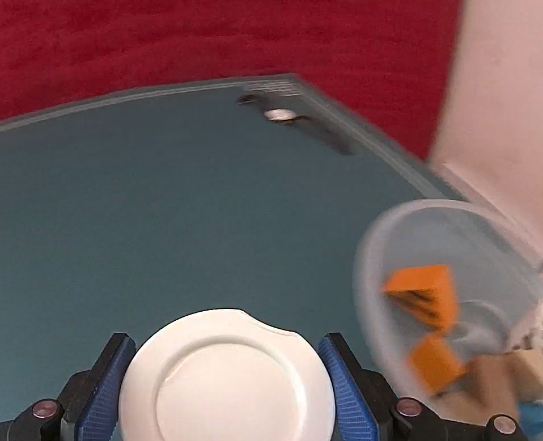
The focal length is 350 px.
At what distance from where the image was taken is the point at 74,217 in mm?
259

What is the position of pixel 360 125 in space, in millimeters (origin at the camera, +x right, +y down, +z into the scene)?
(123, -129, 452)

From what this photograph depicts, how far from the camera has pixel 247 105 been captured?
46.1 cm

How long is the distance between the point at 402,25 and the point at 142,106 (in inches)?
22.25

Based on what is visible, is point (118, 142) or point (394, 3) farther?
point (394, 3)

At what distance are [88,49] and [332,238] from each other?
1.424ft

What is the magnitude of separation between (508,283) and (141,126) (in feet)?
1.397

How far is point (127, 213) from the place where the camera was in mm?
269

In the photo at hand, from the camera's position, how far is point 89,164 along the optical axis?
0.320 metres

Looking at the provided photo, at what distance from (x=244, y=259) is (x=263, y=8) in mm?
456

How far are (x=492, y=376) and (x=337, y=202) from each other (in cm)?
19.7

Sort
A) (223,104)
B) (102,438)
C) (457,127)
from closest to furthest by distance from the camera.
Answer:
(102,438) < (223,104) < (457,127)

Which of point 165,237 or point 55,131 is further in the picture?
point 55,131

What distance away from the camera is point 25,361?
0.158 m

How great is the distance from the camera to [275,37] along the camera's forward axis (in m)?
0.542

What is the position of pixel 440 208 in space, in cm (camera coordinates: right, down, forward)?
(14.2, -1.2, 26.8)

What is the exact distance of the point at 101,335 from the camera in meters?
0.183

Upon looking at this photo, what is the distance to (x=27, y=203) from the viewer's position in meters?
0.265

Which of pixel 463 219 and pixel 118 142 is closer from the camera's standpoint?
pixel 463 219

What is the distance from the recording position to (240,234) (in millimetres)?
265

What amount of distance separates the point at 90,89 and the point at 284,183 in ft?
1.145

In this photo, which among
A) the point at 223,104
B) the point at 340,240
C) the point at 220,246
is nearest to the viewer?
the point at 220,246

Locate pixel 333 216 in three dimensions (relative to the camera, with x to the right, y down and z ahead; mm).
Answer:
(53, -4, 297)
